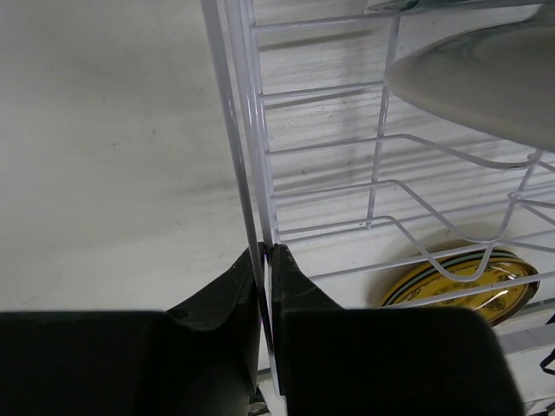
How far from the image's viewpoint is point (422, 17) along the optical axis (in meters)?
0.167

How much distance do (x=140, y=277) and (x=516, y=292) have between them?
356mm

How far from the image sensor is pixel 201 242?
24.5 cm

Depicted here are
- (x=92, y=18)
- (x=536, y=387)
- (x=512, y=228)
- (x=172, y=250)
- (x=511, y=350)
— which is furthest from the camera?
(x=536, y=387)

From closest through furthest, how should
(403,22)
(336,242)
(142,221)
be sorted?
(403,22)
(142,221)
(336,242)

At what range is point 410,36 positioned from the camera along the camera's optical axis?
0.563 feet

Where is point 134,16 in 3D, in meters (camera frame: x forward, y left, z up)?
(0.145, 0.063, 0.085)

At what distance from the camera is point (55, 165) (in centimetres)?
18.4

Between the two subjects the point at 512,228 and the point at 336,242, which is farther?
the point at 512,228

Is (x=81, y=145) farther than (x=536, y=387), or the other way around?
(x=536, y=387)

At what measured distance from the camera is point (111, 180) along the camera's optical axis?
7.75 inches

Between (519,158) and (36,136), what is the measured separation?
1.016 feet

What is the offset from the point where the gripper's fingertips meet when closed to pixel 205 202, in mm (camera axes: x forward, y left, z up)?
(71, 43, 23)

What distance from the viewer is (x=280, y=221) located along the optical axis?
0.805 ft

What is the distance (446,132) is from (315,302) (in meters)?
0.184

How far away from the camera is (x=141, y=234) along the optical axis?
22.9 centimetres

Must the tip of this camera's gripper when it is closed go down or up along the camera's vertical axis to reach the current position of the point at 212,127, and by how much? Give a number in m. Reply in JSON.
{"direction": "up", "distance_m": 0.063}

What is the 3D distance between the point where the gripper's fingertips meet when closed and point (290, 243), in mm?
119

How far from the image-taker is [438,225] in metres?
0.283

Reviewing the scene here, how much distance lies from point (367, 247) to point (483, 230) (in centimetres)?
11.0

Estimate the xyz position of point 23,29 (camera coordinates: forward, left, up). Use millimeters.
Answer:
(141, 107, 77)

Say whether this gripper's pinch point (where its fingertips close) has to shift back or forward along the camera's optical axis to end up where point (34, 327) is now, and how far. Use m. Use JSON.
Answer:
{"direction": "back", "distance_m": 0.116}

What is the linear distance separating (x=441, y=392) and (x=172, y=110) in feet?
0.580

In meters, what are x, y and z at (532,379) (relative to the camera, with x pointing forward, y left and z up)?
(0.648, -0.486, -0.321)

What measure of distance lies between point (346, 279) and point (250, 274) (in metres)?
0.220

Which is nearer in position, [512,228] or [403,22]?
[403,22]

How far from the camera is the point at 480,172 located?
0.249 m
